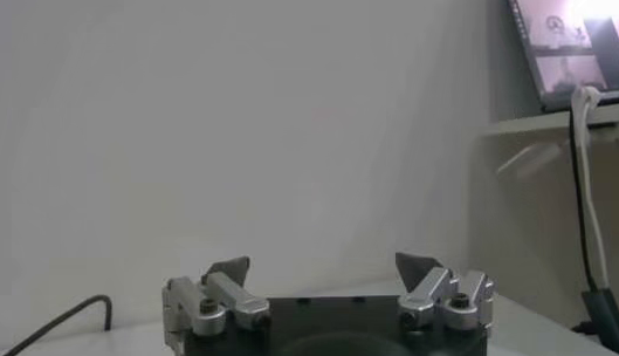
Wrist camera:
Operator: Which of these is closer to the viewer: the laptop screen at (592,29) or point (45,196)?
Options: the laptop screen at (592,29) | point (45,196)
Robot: point (45,196)
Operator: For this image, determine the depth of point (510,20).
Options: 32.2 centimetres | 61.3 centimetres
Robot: 61.3 centimetres
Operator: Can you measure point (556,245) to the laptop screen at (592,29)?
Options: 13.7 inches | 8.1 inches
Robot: 13.7 inches
